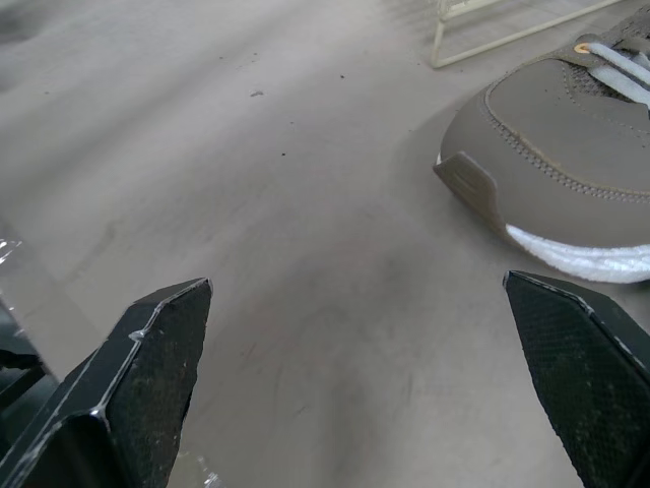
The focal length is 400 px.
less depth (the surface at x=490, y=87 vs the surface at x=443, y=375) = surface at x=443, y=375
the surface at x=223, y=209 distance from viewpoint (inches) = 7.3
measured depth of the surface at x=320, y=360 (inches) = 5.7
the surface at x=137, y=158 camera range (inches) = 8.3
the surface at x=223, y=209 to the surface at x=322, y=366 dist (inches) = 3.5
